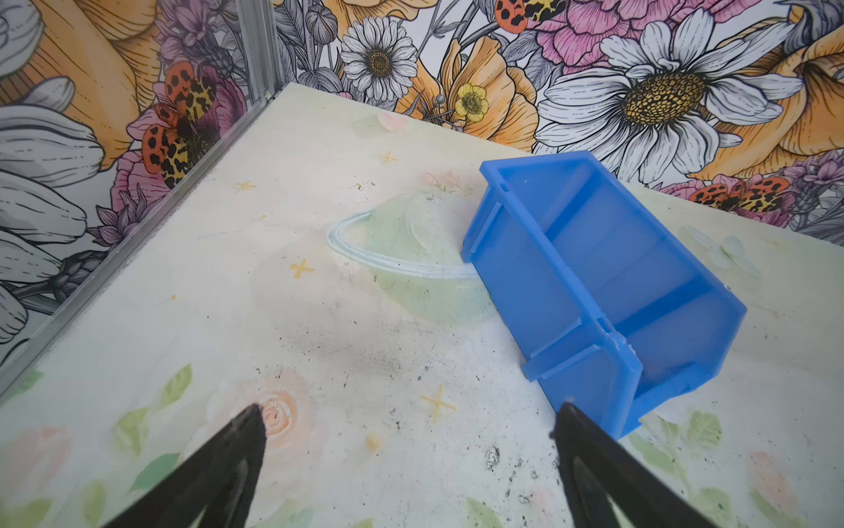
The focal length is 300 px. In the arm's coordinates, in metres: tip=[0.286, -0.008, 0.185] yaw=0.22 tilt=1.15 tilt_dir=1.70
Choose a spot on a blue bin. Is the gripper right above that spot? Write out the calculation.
Blue bin: at (622, 320)
Where the gripper would land: (367, 476)
Gap right in the picture: about 0.260 m
Gap up in the picture: about 0.127 m
Picture right, in the arm's axes = (cos(yaw), sin(yaw)) = (cos(0.22), sin(0.22)) = (0.976, 0.218)
Picture up, in the arm's axes = (-sin(yaw), cos(yaw)) = (-0.218, 0.976)
Move = gap right * picture right + gap up * picture up = 0.260 * (0.976, 0.218) + 0.127 * (-0.218, 0.976) = (0.226, 0.181) m
New position = tip + move = (0.286, -0.008) + (0.226, 0.181) = (0.512, 0.173) m
Distance to move = sqrt(0.226^2 + 0.181^2) = 0.290 m
Lined up (within 0.02 m)? 0.290 >= 0.02, so no
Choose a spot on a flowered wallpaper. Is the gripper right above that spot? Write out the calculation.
Flowered wallpaper: at (124, 90)
Where the gripper would land: (367, 476)
Gap right in the picture: about -0.283 m
Gap up in the picture: about 0.301 m
Picture right, in the arm's axes = (cos(yaw), sin(yaw)) = (cos(0.22), sin(0.22)) = (0.976, 0.218)
Picture up, in the arm's axes = (-sin(yaw), cos(yaw)) = (-0.218, 0.976)
Move = gap right * picture right + gap up * picture up = -0.283 * (0.976, 0.218) + 0.301 * (-0.218, 0.976) = (-0.342, 0.232) m
New position = tip + move = (0.286, -0.008) + (-0.342, 0.232) = (-0.056, 0.224) m
Distance to move = sqrt((-0.342)^2 + 0.232^2) = 0.413 m
Lined up (within 0.02 m)? 0.413 >= 0.02, so no
